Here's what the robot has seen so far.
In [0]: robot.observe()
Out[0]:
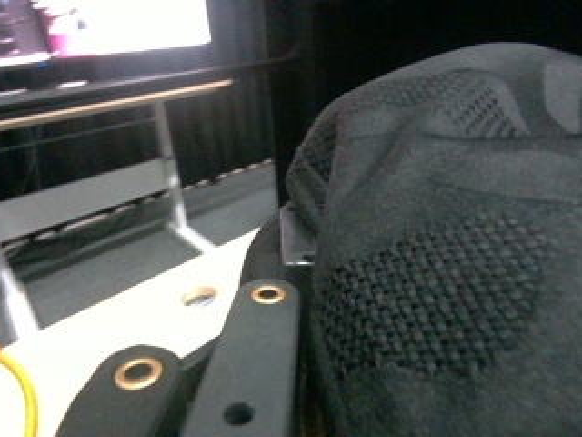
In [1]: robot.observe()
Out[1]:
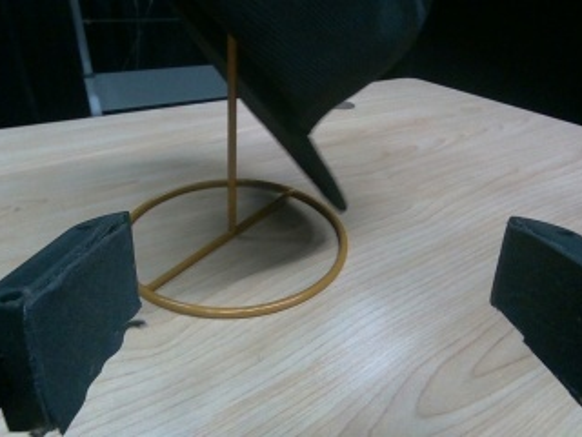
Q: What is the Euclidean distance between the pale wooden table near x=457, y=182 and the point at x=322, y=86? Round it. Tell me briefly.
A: My estimate is 0.2 m.
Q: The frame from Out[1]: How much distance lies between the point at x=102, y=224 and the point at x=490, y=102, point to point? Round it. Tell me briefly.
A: Best guess: 0.7 m.
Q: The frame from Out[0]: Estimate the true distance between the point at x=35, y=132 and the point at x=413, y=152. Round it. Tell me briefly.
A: It's about 1.9 m.
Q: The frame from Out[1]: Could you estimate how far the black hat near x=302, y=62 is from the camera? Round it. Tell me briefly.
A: Looks like 0.2 m.
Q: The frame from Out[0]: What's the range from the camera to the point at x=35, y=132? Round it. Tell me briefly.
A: Estimated at 1.6 m.
